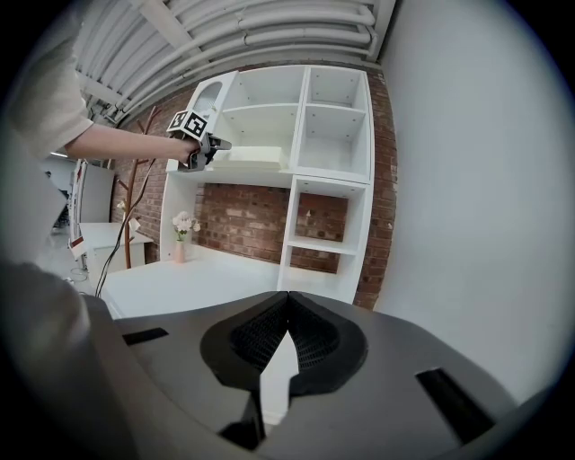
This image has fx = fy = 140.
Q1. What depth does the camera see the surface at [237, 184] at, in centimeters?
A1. Its depth is about 84 cm.

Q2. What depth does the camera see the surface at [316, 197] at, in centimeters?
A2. Its depth is about 77 cm.

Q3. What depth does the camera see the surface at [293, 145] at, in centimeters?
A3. Its depth is about 47 cm.

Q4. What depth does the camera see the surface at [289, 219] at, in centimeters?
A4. Its depth is about 49 cm.

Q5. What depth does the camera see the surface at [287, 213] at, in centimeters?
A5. Its depth is about 80 cm.

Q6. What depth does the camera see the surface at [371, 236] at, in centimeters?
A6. Its depth is about 74 cm.

